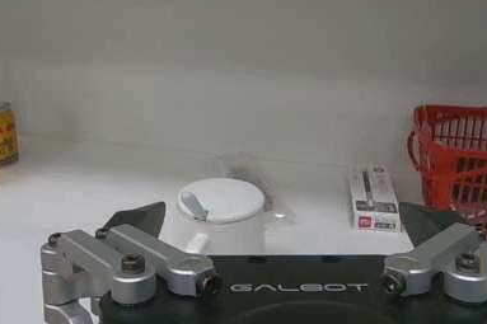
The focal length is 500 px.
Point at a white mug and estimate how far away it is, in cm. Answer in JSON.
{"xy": [220, 211], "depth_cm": 45.7}
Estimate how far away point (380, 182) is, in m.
0.690
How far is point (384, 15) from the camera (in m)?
0.715
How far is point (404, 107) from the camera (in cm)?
74.5
